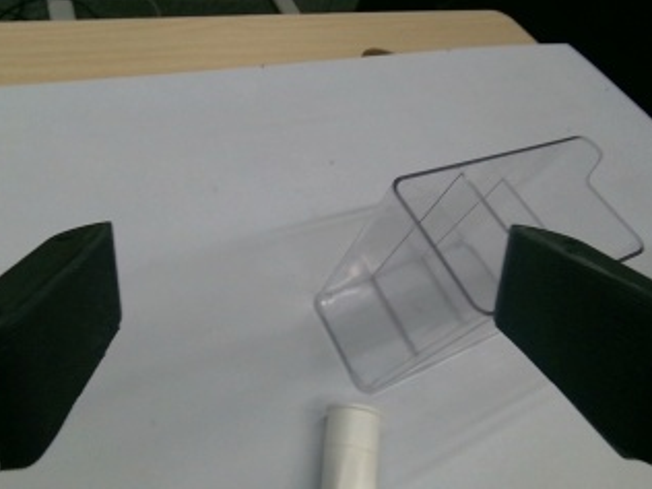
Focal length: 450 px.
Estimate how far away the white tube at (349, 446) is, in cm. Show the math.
True span ≈ 2.4 cm
Endpoints: (324, 446), (378, 446)
Span in pixels = 378 − 324 = 54 px
Depth = focal length × true span ÷ span in pixels = 450 × 2.4 ÷ 54 = 20.0 cm
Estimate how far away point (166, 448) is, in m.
0.195
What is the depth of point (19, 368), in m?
0.062
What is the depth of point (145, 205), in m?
0.262
